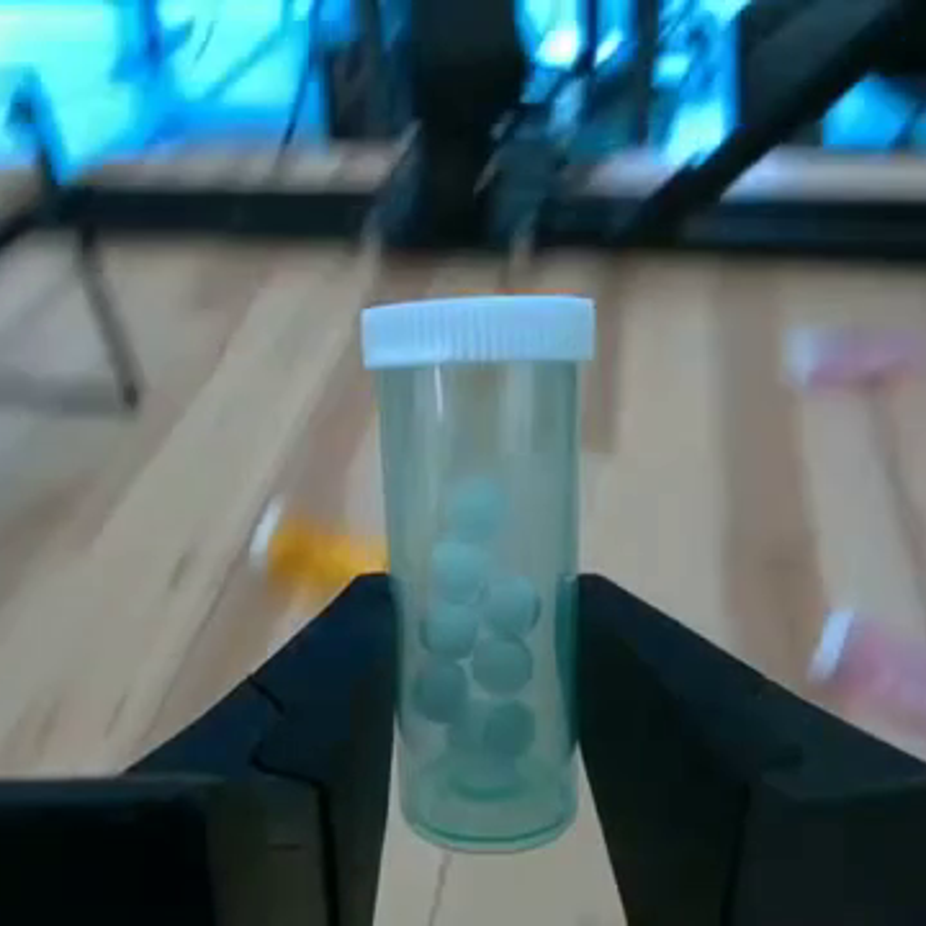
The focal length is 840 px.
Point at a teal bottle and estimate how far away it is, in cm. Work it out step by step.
Position in the image: (474, 567)
Edge pixels: (478, 297), (478, 850)
Apparent size = 850 - 297 = 553 px
Actual size ≈ 6.0 cm
Distance = focal length × actual size / apparent size = 840 × 6.0 / 553 = 9.1 cm
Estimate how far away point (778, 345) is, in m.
0.491
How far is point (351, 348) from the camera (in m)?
0.524
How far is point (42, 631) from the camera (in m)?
0.366
